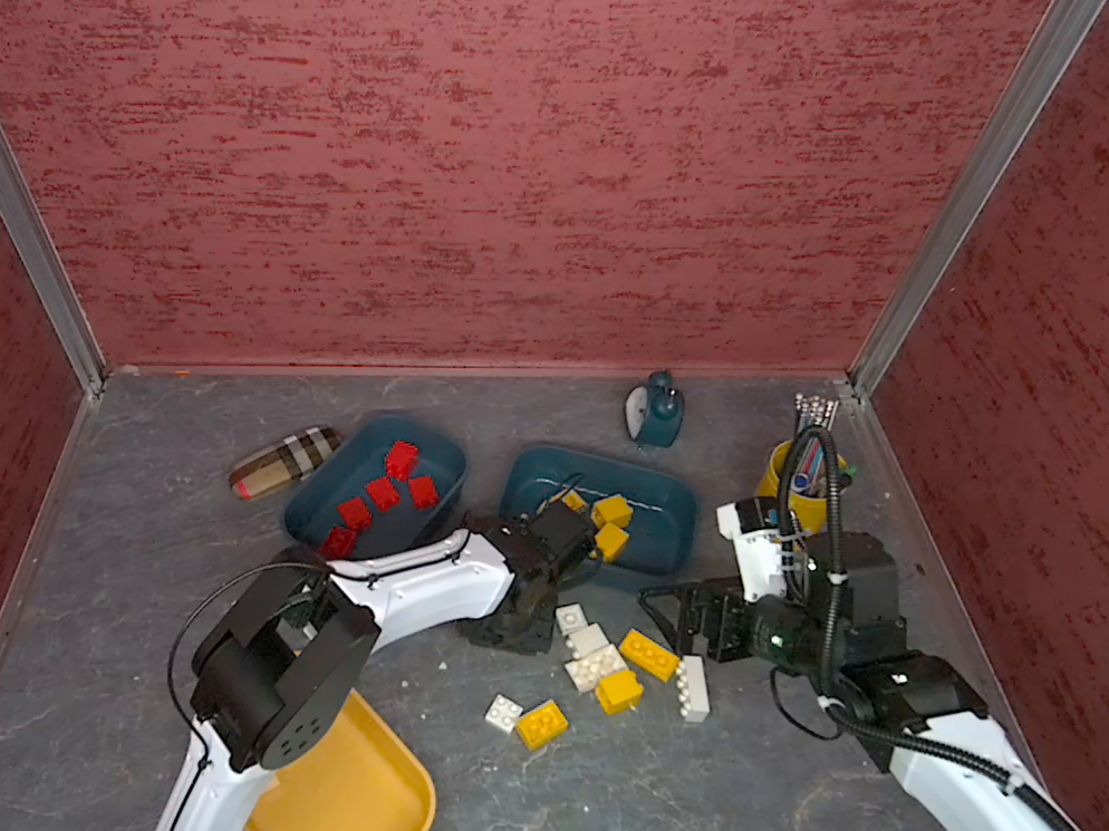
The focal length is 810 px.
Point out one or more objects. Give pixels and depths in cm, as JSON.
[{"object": "yellow lego right flat", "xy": [665, 664], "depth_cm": 94.1}, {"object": "white lego", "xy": [691, 680], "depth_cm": 90.5}, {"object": "yellow lego", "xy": [621, 692], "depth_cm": 90.1}, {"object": "yellow lego", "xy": [539, 726], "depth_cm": 88.8}, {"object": "red lego", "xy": [402, 460], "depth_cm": 111.0}, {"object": "plaid fabric pouch", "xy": [254, 474], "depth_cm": 109.1}]
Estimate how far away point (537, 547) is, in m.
0.776
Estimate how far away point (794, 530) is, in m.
0.711
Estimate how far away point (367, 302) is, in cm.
118.4
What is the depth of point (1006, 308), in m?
0.985
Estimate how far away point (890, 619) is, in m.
0.620
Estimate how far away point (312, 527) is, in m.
1.052
